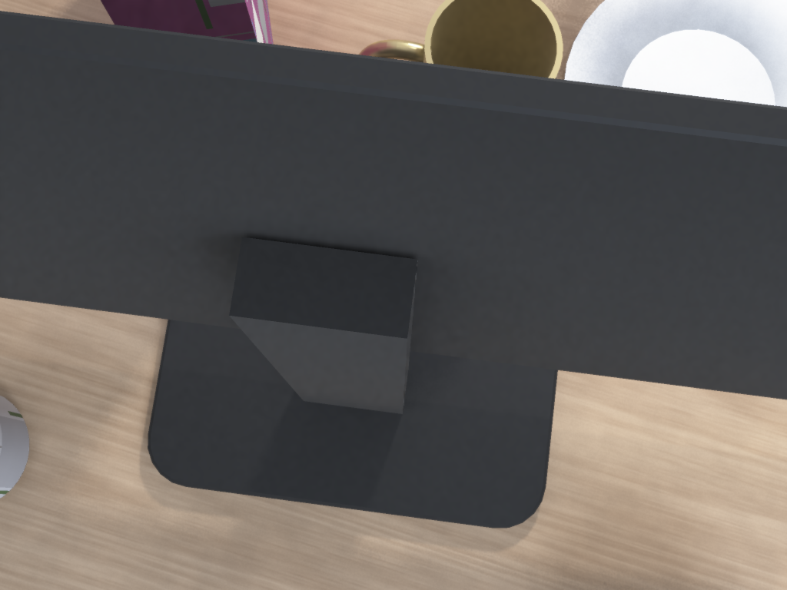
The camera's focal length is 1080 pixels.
[INFO] depth of the monitor @ x=343, y=233: 32 cm.
[INFO] pixel x=340, y=402 depth beyond pixel x=765, y=207: 33 cm.
[INFO] pixel x=529, y=457 camera depth: 59 cm.
[INFO] pixel x=505, y=505 depth estimate: 58 cm.
